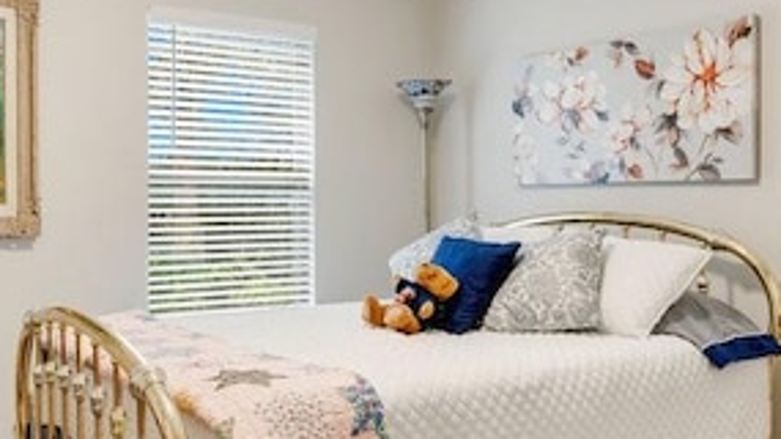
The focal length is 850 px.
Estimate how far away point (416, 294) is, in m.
3.053
